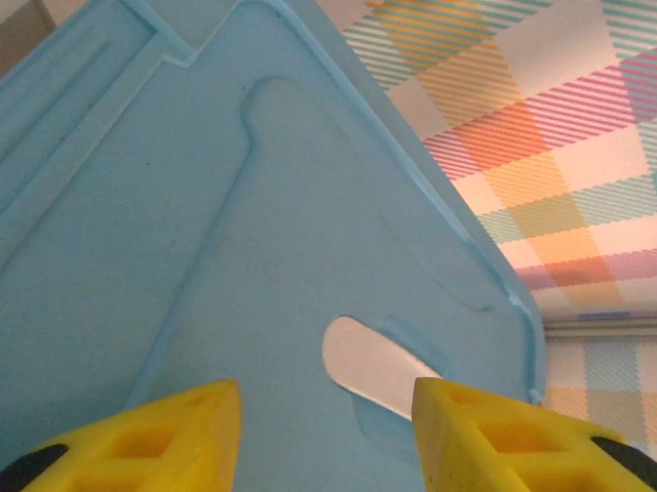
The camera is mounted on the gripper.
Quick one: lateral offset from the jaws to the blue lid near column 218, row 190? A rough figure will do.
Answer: left 3 cm
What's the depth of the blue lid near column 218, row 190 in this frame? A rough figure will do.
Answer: 11 cm
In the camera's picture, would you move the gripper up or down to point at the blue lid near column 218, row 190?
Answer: up
